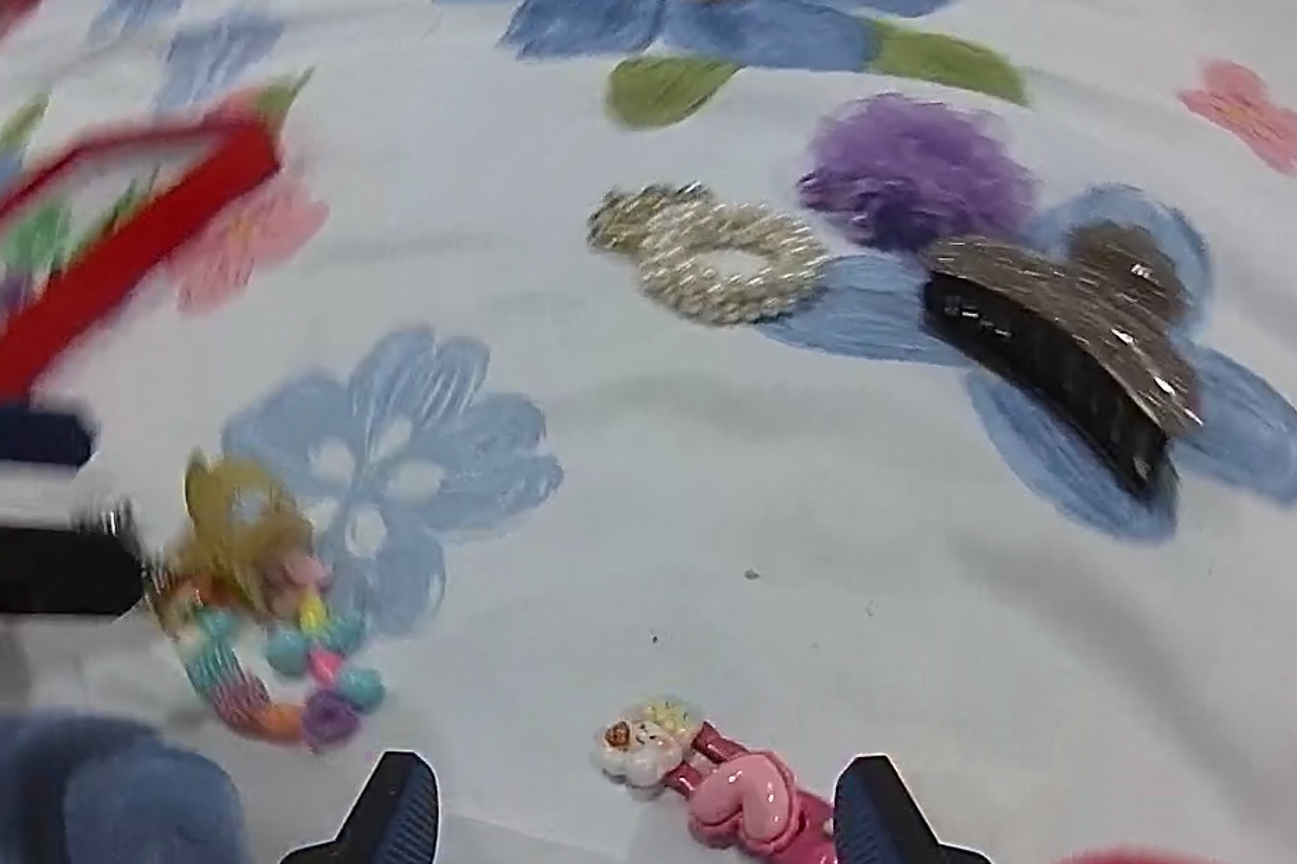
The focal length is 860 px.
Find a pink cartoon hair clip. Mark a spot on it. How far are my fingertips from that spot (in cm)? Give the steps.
Where the fingertips would meet: at (634, 785), depth ~ 12.9 cm
Pink cartoon hair clip: at (745, 796), depth ~ 15.6 cm
Forward = object depth - fingertip depth = 15.6 - 12.9 = 2.7 cm
Right of the fingertips ~ 2.1 cm
Down from the fingertips ~ 1.0 cm
Distance = sqrt(forward**2 + right**2 + down**2) = sqrt(2.7**2 + 2.1**2 + 1.0**2) = 3.6 cm
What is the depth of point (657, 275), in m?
0.26
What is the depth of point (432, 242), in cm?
28.6
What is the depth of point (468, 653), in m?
0.19
